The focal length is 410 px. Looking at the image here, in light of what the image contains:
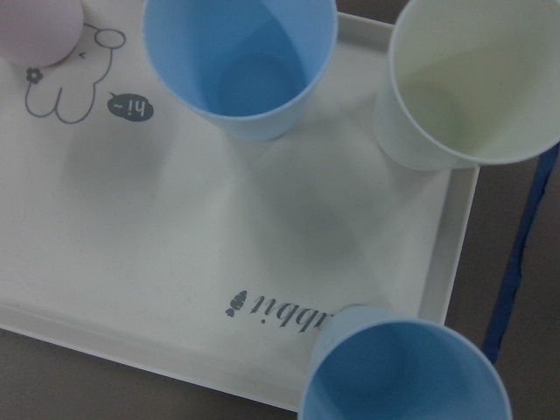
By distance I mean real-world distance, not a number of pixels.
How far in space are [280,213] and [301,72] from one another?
3.15 inches

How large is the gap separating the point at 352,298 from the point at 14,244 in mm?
200

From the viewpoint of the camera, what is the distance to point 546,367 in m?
0.228

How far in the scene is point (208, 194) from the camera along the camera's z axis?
0.238m

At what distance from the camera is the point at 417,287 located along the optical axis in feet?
0.751

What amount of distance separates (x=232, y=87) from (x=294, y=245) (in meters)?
0.098

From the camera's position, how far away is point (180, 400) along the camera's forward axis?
9.14 inches

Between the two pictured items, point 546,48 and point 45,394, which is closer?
point 546,48

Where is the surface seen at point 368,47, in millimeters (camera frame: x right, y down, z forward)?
(51, -95, 235)

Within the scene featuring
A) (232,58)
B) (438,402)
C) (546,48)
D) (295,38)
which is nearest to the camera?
(546,48)

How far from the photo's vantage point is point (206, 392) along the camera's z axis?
23.2cm

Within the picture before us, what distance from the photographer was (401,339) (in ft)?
0.743

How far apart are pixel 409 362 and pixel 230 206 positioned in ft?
0.432

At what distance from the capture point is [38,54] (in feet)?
0.744

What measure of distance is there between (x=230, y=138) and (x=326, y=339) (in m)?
0.126

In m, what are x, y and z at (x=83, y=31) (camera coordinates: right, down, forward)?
(-0.119, -0.110, 0.245)

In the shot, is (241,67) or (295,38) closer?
(295,38)

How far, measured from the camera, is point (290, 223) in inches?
9.24

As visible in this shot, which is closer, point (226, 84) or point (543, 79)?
point (543, 79)

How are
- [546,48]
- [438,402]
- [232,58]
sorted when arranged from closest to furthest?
[546,48], [438,402], [232,58]

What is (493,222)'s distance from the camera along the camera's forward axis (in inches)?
9.20

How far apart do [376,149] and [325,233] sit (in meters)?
0.057

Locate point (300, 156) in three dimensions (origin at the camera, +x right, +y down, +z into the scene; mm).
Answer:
(12, -33, 236)
